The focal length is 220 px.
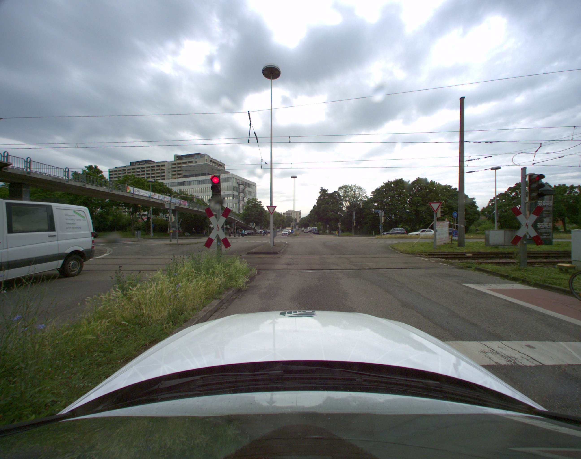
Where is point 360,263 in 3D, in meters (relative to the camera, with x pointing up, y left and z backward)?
(-1.54, -2.97, -9.80)

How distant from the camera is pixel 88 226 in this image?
7.76 m

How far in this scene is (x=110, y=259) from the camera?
461 inches

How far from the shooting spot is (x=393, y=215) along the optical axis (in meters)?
59.7

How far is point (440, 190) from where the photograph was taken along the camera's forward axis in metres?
51.7

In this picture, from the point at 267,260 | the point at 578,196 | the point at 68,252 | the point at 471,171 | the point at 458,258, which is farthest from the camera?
the point at 578,196

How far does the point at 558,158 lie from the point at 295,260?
15.3 m

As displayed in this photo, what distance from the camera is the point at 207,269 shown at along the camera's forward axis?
560cm

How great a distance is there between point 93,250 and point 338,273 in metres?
8.94

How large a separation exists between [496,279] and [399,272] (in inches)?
100

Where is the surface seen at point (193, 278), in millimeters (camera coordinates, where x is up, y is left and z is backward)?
(-1125, 2309, -4974)

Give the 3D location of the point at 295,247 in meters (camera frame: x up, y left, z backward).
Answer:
(-1.48, -0.05, -17.23)

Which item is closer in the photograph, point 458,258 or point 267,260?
point 267,260

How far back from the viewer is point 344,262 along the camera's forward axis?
9.94 metres

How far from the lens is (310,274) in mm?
7284

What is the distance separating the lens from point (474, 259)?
1157cm

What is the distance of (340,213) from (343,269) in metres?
58.7

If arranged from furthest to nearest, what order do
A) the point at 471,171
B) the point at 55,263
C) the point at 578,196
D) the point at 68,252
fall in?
the point at 578,196 > the point at 471,171 > the point at 68,252 > the point at 55,263

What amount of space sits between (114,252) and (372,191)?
54800 millimetres

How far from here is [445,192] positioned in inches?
2045

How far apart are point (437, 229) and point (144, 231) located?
2926 inches

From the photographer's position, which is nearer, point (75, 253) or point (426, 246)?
point (75, 253)

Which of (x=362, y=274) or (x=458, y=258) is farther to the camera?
(x=458, y=258)
